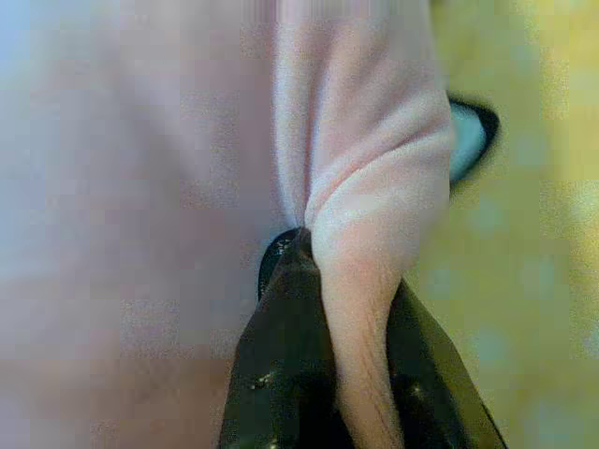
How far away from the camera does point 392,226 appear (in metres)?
0.07

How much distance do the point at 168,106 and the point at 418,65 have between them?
61 mm

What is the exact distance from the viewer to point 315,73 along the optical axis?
3.45 inches

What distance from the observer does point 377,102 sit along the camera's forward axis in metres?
0.09

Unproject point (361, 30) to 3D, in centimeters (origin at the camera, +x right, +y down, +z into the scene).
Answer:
(1.5, -4.4, 8.7)

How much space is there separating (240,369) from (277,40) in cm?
7.1

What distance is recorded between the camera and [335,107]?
8.8 centimetres

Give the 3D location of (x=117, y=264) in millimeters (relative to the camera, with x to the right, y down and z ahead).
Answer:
(-40, 9, 85)

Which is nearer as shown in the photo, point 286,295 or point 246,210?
point 286,295

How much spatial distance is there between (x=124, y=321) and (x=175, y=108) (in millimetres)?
49

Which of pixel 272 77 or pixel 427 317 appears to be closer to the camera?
pixel 427 317

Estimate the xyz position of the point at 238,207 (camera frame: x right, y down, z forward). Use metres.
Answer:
(-0.015, -0.004, 0.098)

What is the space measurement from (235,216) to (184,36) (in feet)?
0.14

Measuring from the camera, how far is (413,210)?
0.08 m

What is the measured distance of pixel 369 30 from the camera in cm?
8.7

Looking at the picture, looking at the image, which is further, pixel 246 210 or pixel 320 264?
pixel 246 210

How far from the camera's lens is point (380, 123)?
0.09 meters

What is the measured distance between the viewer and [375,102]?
8.8 centimetres

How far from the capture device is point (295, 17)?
8.6 cm
